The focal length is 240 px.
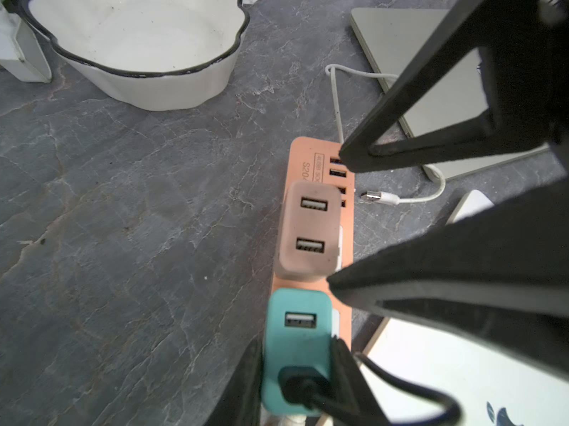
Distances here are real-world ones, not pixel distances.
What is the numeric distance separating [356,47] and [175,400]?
0.342 meters

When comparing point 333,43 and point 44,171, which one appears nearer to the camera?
point 44,171

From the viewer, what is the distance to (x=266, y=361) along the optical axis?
86 mm

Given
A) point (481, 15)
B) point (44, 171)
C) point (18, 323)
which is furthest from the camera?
point (44, 171)

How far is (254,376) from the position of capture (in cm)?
7.4

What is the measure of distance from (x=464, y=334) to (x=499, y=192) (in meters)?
0.259

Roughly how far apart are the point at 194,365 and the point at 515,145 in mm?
194

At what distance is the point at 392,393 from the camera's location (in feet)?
0.483

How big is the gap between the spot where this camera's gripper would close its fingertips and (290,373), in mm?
16

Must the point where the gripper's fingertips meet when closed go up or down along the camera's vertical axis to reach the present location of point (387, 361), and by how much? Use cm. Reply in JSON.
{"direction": "down", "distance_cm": 4.1}

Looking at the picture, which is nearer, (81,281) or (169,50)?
(81,281)

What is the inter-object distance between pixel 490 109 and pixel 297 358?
0.117 m

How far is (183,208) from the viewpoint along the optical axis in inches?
6.88

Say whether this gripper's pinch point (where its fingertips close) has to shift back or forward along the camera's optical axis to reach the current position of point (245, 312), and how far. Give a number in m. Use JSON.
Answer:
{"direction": "forward", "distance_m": 0.065}

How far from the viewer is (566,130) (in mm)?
78

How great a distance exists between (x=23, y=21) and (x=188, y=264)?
0.602 ft

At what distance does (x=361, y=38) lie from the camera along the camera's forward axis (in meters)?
0.266

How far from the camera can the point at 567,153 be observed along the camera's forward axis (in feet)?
0.265

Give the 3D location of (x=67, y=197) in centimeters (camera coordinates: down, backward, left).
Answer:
(-0.9, -16.3, 14.3)

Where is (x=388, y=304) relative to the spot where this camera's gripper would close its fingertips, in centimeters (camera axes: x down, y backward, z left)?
(-2.5, 2.3, -2.8)

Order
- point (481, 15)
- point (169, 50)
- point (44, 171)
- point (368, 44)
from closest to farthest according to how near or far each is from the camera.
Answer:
point (481, 15) → point (44, 171) → point (169, 50) → point (368, 44)

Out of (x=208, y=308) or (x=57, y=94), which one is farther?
(x=57, y=94)

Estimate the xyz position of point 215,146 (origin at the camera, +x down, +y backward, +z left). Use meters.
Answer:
(-0.050, -0.196, 0.056)

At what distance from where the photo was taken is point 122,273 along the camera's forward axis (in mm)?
155

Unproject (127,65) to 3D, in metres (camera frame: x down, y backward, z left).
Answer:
(-0.110, -0.195, 0.124)

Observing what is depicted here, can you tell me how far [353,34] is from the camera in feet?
0.913

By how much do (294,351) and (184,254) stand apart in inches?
4.25
